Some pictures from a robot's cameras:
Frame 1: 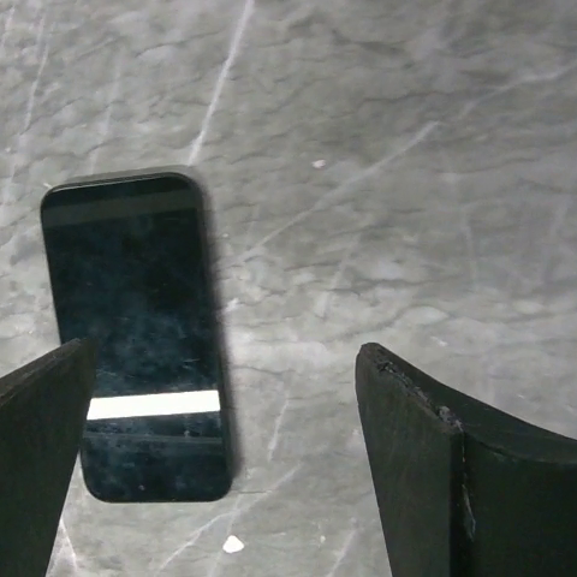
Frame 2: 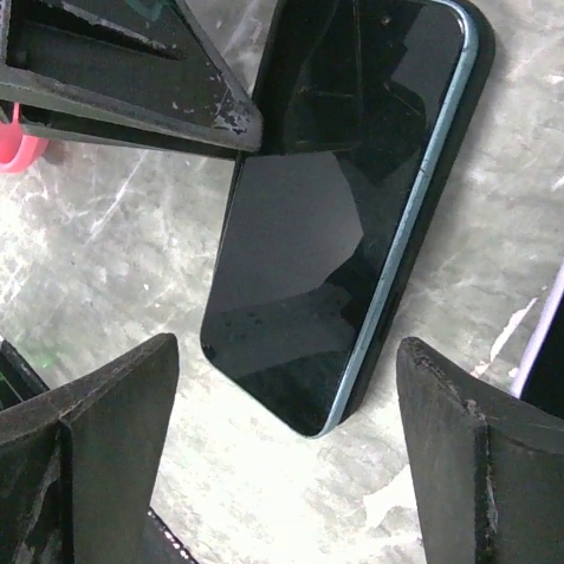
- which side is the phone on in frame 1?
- Left
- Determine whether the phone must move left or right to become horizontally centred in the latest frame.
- Left
